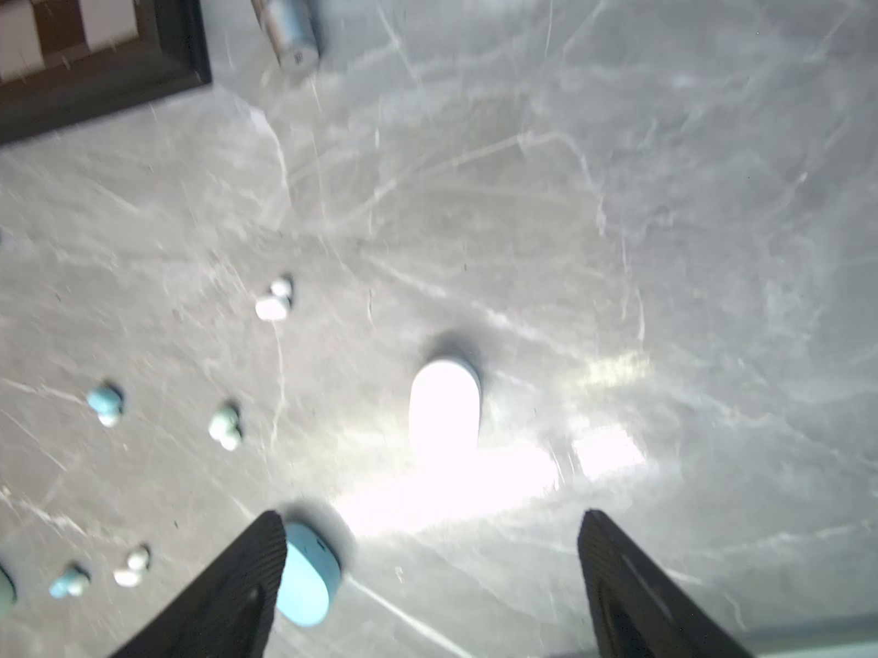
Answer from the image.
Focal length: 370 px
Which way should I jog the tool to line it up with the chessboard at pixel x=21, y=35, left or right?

Compared with the jaws, the chessboard at pixel x=21, y=35 is off to the left.

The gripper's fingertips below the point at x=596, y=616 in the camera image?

No.

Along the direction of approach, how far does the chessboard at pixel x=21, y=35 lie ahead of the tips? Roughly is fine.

To be level with the chessboard at pixel x=21, y=35, the gripper must still advance 9 inches.

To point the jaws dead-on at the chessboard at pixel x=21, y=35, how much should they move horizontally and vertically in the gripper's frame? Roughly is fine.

The sideways and vertical offset from the gripper's axis to the chessboard at pixel x=21, y=35 is 10 inches left and 5 inches up.

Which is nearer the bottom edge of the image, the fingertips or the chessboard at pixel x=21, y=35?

The fingertips are closer to the bottom edge than the chessboard at pixel x=21, y=35.

